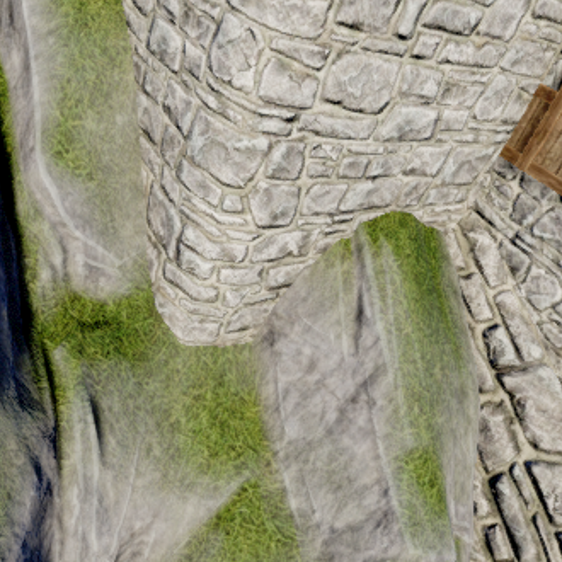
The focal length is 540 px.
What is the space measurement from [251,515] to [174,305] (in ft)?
7.83

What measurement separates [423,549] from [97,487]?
3.22m

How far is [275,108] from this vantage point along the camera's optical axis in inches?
183

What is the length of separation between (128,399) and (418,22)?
15.6ft

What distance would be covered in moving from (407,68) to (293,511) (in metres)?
4.79

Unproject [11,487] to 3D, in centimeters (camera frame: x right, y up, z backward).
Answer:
(-224, -167, -473)

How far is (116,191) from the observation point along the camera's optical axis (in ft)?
20.2

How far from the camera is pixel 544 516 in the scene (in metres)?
7.24

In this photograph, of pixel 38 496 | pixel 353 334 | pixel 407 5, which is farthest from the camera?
pixel 353 334

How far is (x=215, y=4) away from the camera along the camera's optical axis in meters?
4.50

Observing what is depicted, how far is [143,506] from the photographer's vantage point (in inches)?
241

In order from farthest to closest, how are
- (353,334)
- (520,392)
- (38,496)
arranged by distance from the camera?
(520,392) → (353,334) → (38,496)

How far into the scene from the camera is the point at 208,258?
563 centimetres

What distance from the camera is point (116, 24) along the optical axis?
19.9ft

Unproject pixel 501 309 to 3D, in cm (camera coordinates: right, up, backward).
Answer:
(285, -30, -734)

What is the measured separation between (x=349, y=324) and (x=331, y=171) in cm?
181

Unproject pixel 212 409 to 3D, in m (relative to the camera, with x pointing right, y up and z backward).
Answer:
(-0.80, -1.40, -6.46)

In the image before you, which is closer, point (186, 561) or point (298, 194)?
point (298, 194)

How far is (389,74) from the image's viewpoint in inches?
196

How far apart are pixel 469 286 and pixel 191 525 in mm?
4507

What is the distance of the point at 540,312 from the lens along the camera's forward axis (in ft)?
23.2

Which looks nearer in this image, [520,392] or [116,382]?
[116,382]

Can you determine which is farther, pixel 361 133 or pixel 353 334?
pixel 353 334
